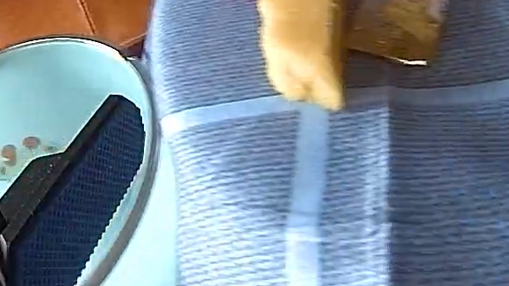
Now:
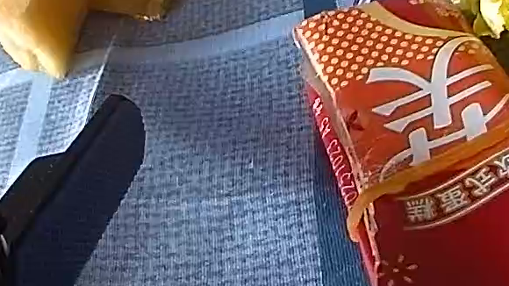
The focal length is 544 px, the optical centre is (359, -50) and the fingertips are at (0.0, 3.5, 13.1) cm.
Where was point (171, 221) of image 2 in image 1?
[491, 237]
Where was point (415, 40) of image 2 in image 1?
out of view
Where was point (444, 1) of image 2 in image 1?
out of view
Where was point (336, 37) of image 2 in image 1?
out of view
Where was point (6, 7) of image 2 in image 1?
[295, 40]
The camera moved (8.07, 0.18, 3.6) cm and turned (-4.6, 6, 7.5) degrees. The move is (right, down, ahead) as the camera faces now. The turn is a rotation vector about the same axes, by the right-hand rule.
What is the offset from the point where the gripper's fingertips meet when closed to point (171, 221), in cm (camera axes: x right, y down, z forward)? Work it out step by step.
Match in image 1: (491, 237)
Lens distortion: too large to triangulate
Estimated depth: about 11.5 cm
Right of the camera: about -4.6 cm
Down from the camera: about 6.6 cm
From the fingertips = (right, down, depth) - fingertips = (-4.6, 6.6, 11.5) - (0.0, 3.5, 13.1) = (-4.6, 3.1, -1.6) cm
Is that point where the fingertips would close? no
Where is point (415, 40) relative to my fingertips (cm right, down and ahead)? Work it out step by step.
Match in image 1: out of view, so can't triangulate
Estimated depth: about 12.3 cm
Right of the camera = (x - centre x) * depth / focal length = (415 - 359) * 12.3 / 544 = 1.3 cm
Down from the camera = (y - centre y) * depth / focal length = (40 - (-50)) * 12.3 / 544 = 2.0 cm
From the fingertips = (right, down, depth) - fingertips = (1.3, 2.0, 12.3) - (0.0, 3.5, 13.1) = (1.3, -1.5, -0.8) cm
Is that point where the fingertips would close? maybe
